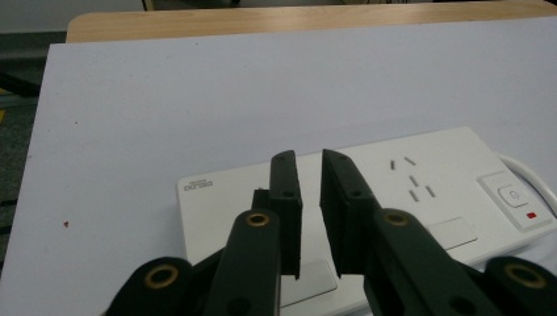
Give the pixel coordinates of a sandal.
not in frame

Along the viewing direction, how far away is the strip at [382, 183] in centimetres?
17.2

